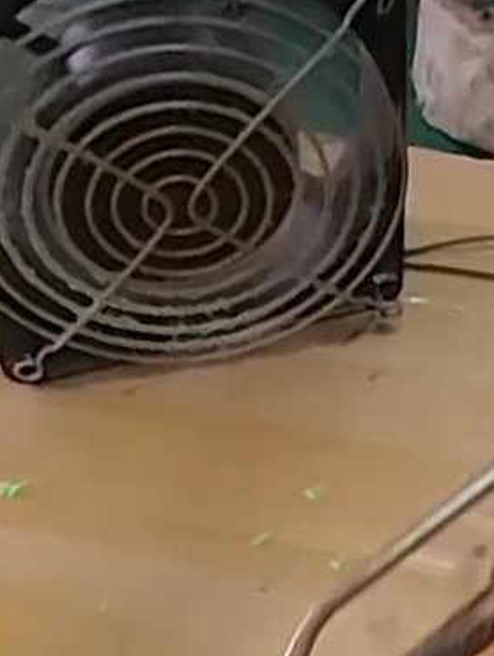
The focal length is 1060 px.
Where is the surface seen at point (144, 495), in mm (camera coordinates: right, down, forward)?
(-28, 46, 289)

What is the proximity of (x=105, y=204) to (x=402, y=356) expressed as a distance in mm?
99

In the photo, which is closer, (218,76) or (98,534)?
(218,76)

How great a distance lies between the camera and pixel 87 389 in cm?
31.5

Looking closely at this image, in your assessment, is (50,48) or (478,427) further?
(478,427)

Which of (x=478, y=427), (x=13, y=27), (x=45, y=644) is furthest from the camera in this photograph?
(x=478, y=427)

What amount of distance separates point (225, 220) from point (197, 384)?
5.7cm

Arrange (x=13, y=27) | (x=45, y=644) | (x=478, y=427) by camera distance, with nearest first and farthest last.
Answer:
(x=13, y=27)
(x=45, y=644)
(x=478, y=427)

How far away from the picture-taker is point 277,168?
0.27 metres

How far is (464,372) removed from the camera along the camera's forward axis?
0.31 meters

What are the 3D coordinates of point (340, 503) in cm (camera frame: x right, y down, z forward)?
(2.5, 4.7, 28.0)

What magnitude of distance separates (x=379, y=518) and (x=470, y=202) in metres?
0.12

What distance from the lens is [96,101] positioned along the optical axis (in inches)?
9.75

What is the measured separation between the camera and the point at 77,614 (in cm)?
26.7

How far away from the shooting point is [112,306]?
0.963 feet

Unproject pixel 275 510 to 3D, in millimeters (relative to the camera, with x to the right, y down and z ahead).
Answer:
(8, 49, 281)

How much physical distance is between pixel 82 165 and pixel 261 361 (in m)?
0.09

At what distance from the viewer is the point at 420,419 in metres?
0.30

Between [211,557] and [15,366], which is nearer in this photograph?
[211,557]

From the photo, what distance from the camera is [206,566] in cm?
27.2

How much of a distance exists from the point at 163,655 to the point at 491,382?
0.12 m

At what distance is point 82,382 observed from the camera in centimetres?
31.7

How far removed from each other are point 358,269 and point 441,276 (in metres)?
0.04
